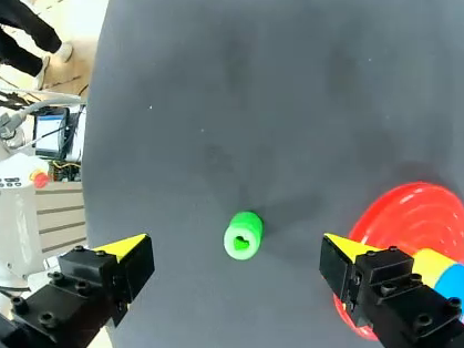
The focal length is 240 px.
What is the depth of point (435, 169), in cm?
18.0
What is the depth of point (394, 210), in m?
0.164
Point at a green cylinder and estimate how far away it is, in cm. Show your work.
Pixel: (241, 236)
Edge pixels: (228, 228), (259, 243)
Size in the image = sqrt((259 - 228)**2 + (243 - 228)**2) = 34 px
Real size ~ 2.2 cm
Distance = focal length * real size / size in the image = 240 * 2.2 / 34 = 15.5 cm
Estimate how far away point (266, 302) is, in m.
0.186
